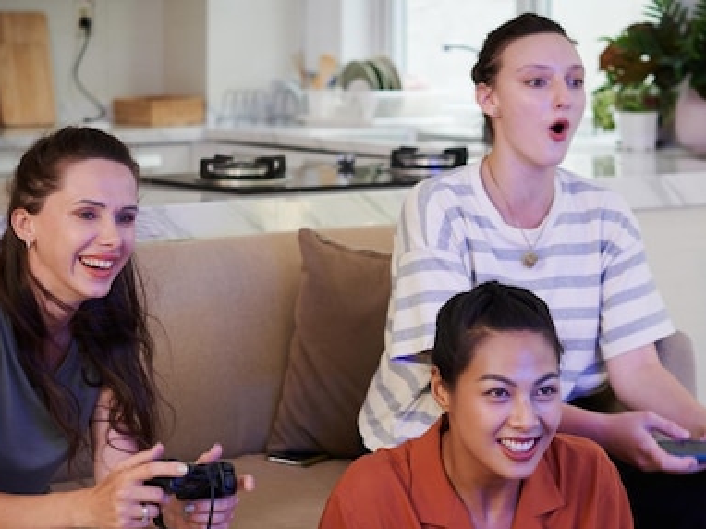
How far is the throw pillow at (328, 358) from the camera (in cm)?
280.5
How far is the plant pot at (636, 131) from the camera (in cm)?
438.7
